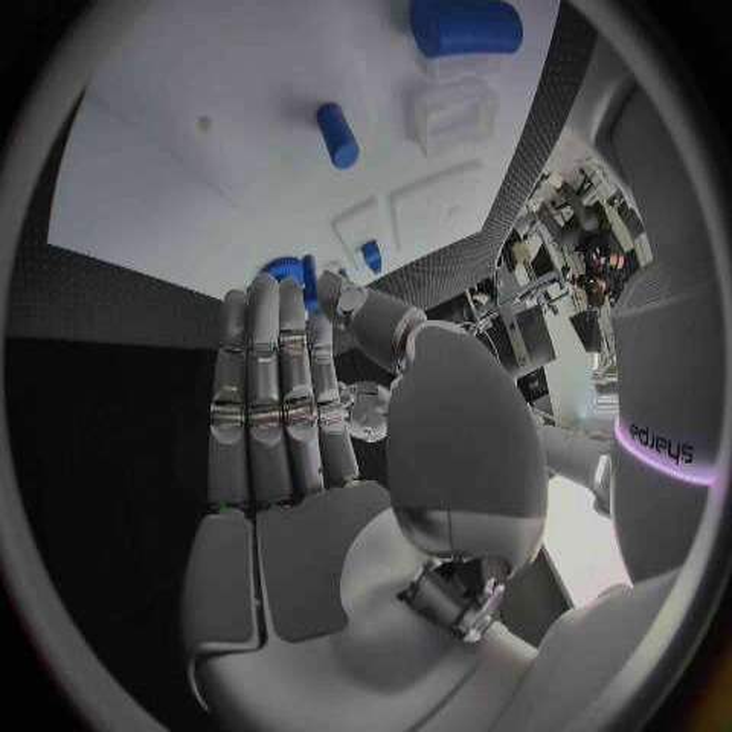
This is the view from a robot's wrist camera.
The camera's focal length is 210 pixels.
Q1. Need depth of the point at (267, 212) from the camera. A rough figure will do.
A1. It's about 0.15 m away.

Q2. What's the distance from my viewpoint to the single peg at (336, 136)? A rough figure will do.
A2. Somewhere near 0.09 m.

Q3. What's the camera's distance to the point at (342, 217)? A rough figure will do.
A3. Close to 0.19 m.

Q4. Roughly how far is the single peg at (336, 136) from the point at (238, 258) in the actual scene? A rough figure will do.
A4. About 0.15 m, straight-line.

Q5. Going by depth from the camera, is the point at (264, 258) the nearer one relative to the point at (346, 199)?
A5. Nope

Q6. Depth reading at the point at (394, 179)? A rough figure will do.
A6. I'd estimate 0.17 m.

Q7. Calculate the distance from the point at (224, 288) to the point at (394, 179). A rough figure will do.
A7. I'd say 0.21 m.

